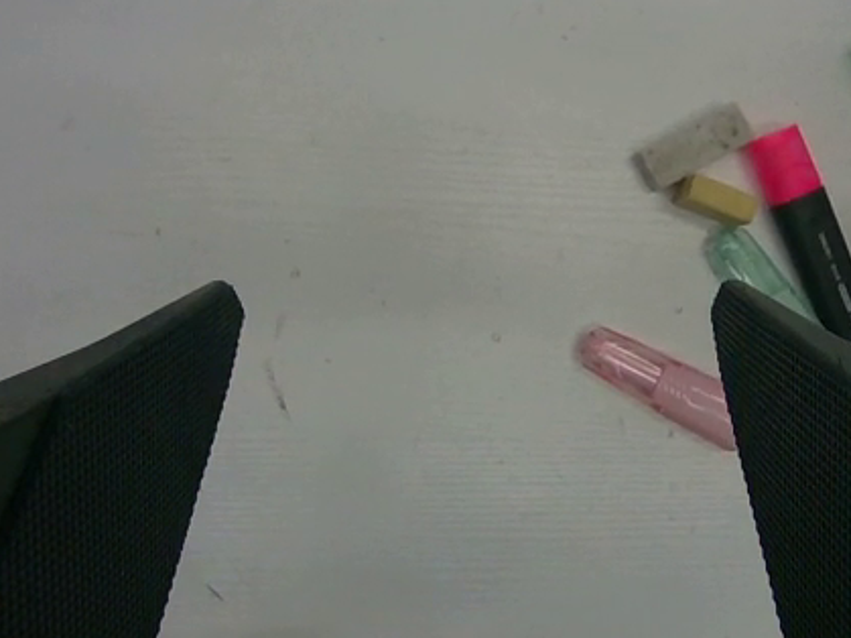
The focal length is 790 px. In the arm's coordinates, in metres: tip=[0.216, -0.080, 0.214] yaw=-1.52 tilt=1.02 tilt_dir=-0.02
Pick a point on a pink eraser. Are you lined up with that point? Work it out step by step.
Pink eraser: pixel (661, 380)
Going straight down, the gripper lands at: (431, 342)
Gap right in the image ≈ 0.100 m
Gap up in the image ≈ -0.017 m
Image right, in the arm's axes = (cos(yaw), sin(yaw)) = (cos(-1.52), sin(-1.52)) = (0.051, -0.999)
Image up, in the arm's axes = (-sin(yaw), cos(yaw)) = (0.999, 0.051)
Move = gap right × image right + gap up × image up = 0.100 × (0.051, -0.999) + (-0.017) × (0.999, 0.051) = (-0.012, -0.101) m
Goal = tip + move = (0.216, -0.080) + (-0.012, -0.101) = (0.204, -0.181) m
Distance to move = √((-0.012)² + (-0.101)²) = 0.102 m
Lined up (within 0.02 m)? 0.102 ≥ 0.02, so no
